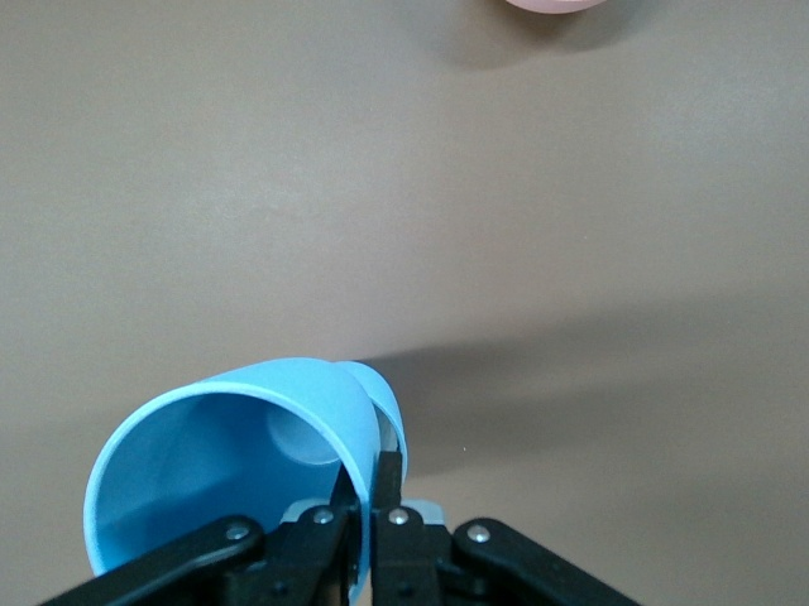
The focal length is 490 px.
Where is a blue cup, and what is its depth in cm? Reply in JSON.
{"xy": [250, 441], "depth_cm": 20.3}
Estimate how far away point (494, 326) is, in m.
0.337
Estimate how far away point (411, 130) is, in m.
0.324
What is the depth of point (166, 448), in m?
0.157
